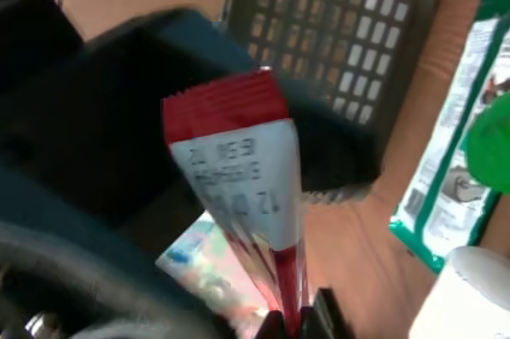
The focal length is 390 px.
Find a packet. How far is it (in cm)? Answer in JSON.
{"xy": [229, 126], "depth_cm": 8.1}
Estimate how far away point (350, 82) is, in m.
0.535
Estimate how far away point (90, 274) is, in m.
0.073
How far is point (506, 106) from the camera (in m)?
0.256
